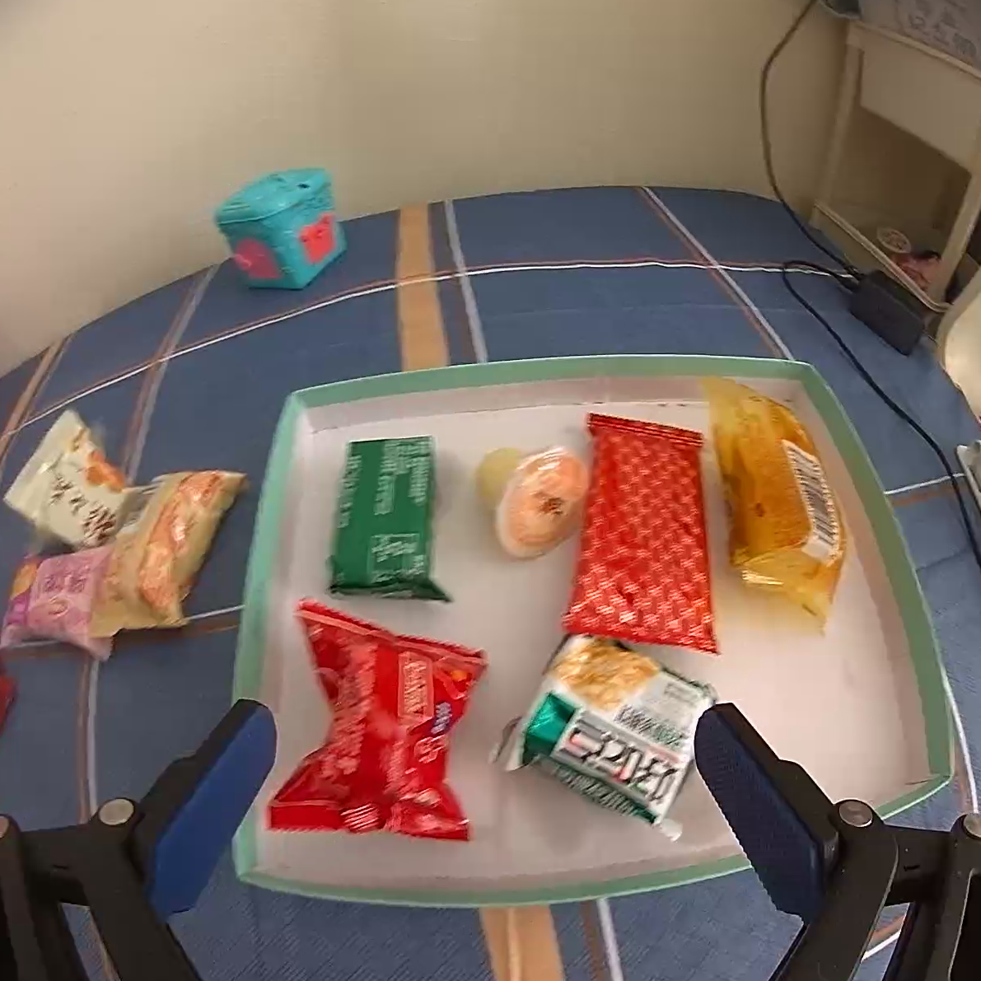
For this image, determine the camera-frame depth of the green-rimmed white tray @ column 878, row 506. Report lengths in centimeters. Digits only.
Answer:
19.3
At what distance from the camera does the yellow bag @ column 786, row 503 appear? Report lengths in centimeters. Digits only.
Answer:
16.5
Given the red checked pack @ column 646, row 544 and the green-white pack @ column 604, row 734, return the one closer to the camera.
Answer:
green-white pack
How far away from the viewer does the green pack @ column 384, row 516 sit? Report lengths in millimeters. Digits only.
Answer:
206
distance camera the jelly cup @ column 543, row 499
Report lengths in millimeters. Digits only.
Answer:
204
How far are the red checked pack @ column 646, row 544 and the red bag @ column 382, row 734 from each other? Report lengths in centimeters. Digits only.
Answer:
12.4
